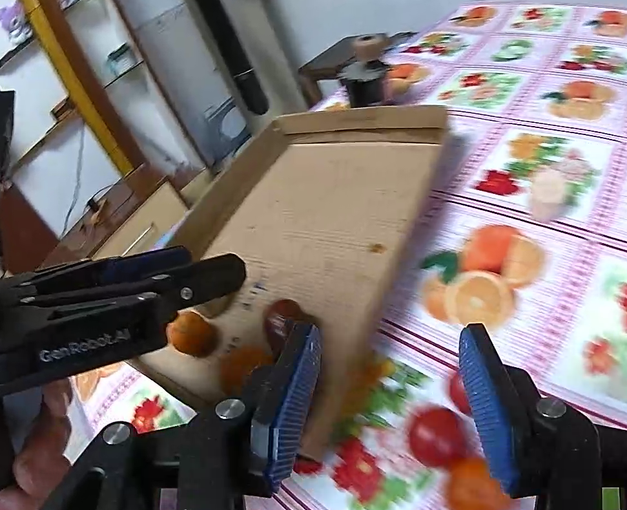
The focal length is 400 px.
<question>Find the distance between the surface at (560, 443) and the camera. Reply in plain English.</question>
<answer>Looking through the camera, the surface at (560, 443) is about 6.1 cm away.</answer>
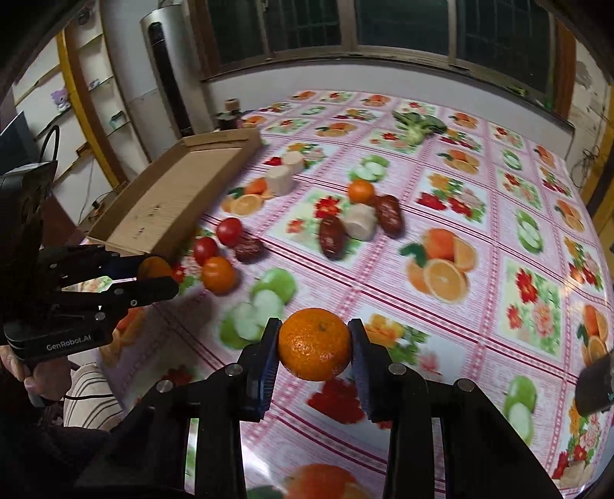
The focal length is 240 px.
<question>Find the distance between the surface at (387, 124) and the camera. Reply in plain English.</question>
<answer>Looking through the camera, the surface at (387, 124) is about 43.4 cm away.</answer>
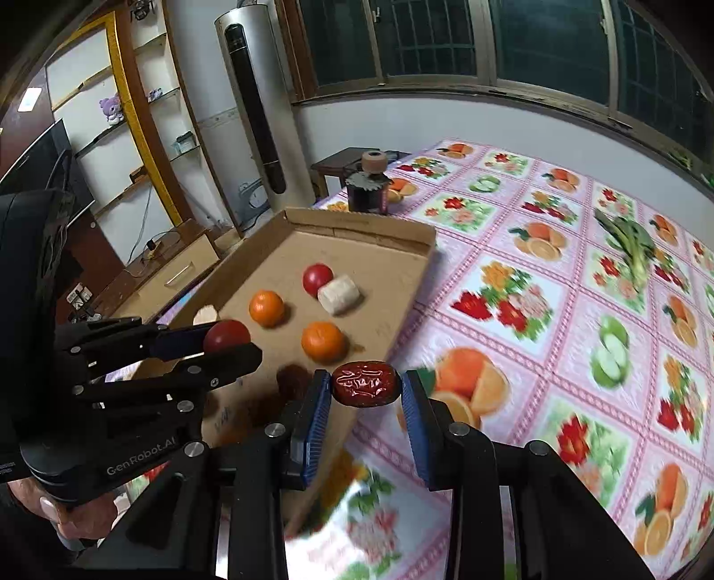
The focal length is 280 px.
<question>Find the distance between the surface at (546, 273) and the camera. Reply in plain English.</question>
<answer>Looking through the camera, the surface at (546, 273) is about 25.6 cm away.</answer>
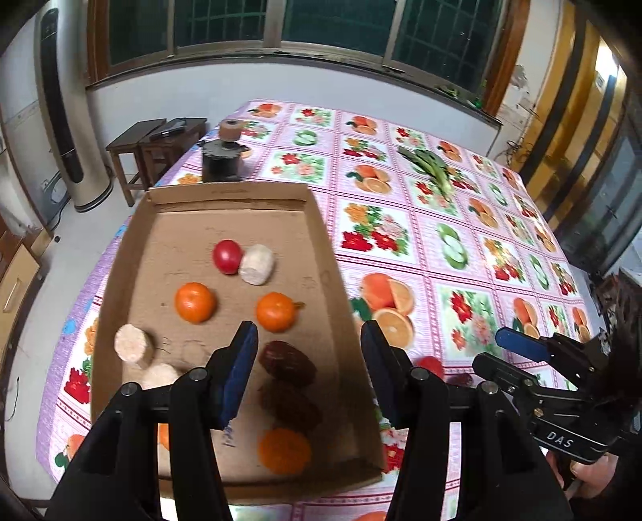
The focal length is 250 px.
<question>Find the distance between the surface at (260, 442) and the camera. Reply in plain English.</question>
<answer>Looking through the camera, the surface at (260, 442) is about 13.3 cm away.</answer>
